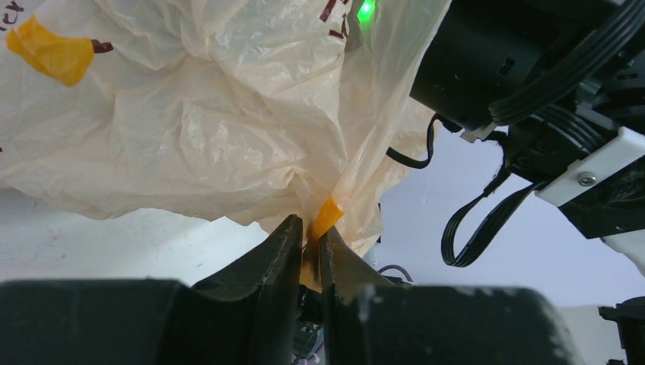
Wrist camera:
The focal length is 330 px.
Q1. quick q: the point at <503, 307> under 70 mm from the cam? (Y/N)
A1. Y

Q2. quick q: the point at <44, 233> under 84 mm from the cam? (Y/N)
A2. N

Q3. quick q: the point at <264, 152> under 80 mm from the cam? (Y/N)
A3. N

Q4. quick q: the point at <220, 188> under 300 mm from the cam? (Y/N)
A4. Y

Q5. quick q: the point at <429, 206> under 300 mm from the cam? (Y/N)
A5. N

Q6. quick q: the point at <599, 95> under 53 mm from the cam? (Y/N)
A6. N

